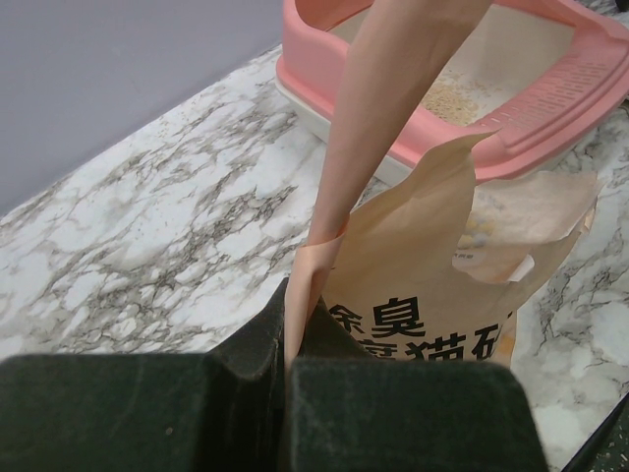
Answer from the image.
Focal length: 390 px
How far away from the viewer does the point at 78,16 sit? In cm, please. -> 53.0
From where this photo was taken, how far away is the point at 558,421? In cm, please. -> 28.9
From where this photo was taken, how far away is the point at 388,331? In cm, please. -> 16.6
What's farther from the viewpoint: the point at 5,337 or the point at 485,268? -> point at 5,337
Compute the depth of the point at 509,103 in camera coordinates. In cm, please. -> 36.2
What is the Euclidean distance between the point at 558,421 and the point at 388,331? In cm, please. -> 22.0
